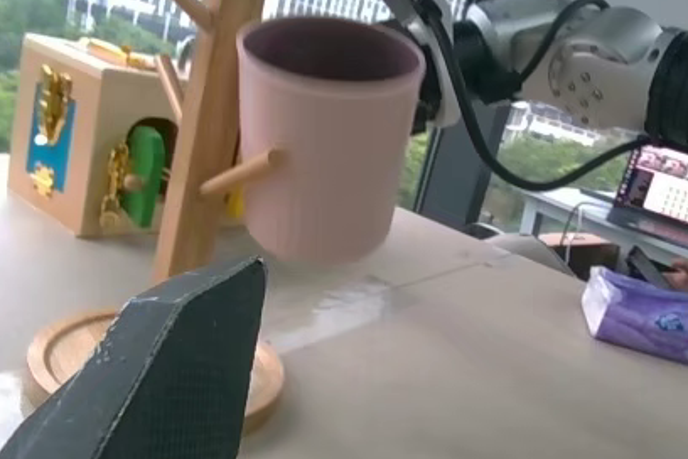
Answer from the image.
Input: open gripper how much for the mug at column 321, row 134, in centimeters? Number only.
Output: 7.1
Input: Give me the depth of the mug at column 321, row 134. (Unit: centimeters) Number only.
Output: 26.5
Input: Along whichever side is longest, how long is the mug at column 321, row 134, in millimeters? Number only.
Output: 111
